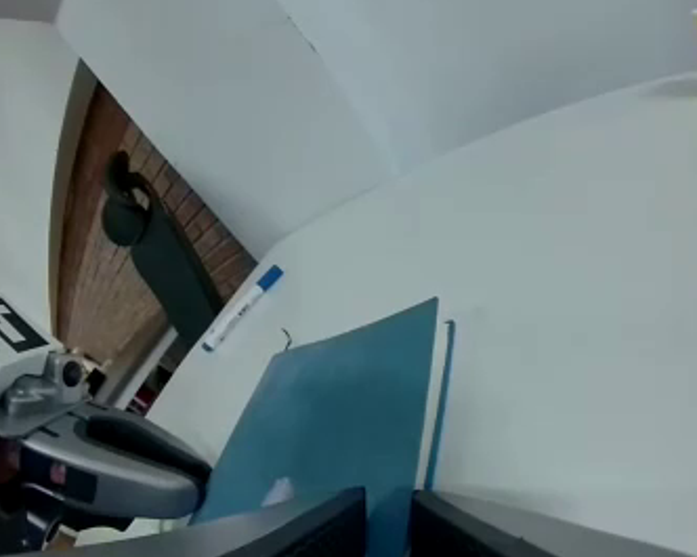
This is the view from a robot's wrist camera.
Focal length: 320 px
* **estimated depth of the spot at pixel [208, 545]:** 5.9 centimeters
* **the spot at pixel [378, 293] depth:** 22.7 centimeters
* **depth at the spot at pixel [519, 51]:** 29.3 centimeters
* **the spot at pixel [639, 118] / the spot at pixel [391, 139] distance:** 27.7 centimeters
* **the spot at pixel [330, 387] / the spot at pixel [519, 51] distance:** 38.9 centimeters
